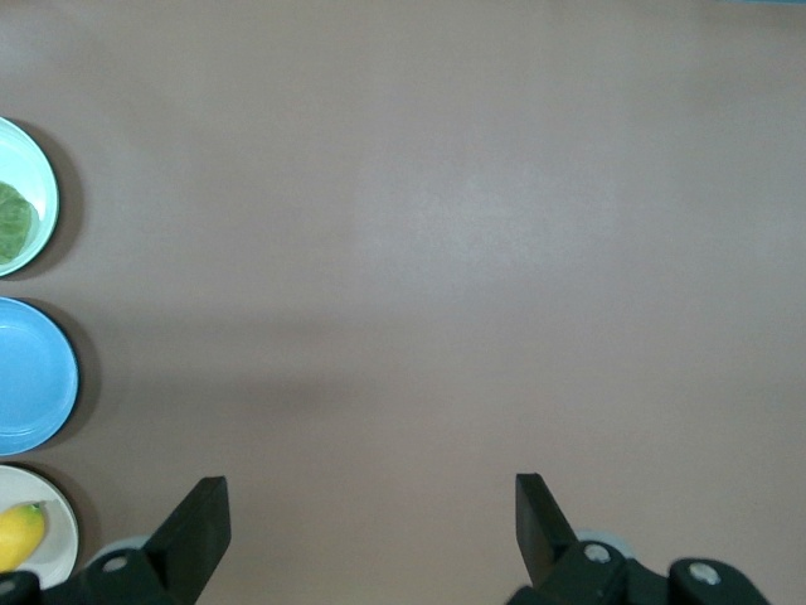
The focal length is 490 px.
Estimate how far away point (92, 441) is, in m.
0.63
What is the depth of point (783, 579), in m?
0.68
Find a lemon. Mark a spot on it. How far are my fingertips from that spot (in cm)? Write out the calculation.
Where the fingertips would meet: pixel (374, 482), depth ≈ 16.4 cm
Lemon: pixel (20, 522), depth ≈ 59.2 cm
Forward = object depth - fingertip depth = 59.2 - 16.4 = 42.8 cm
Right of the fingertips ≈ -46.1 cm
Down from the fingertips ≈ 20.7 cm
Total distance = sqrt(forward^2 + right^2 + down^2) = sqrt(42.8^2 + (-46.1)^2 + 20.7^2) = 66.2 cm
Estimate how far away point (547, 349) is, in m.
0.64
